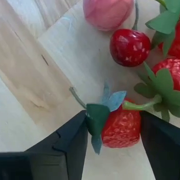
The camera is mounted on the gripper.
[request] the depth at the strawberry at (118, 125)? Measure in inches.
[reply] About 3.6 in from the camera.
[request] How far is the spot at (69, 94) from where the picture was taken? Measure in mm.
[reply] 122 mm or so.
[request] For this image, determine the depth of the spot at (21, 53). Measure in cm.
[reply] That's 12.8 cm.
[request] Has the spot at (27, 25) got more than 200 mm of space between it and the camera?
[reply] no
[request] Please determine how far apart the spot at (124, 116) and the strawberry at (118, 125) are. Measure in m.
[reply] ~0.006 m
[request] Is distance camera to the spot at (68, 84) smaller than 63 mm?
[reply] no
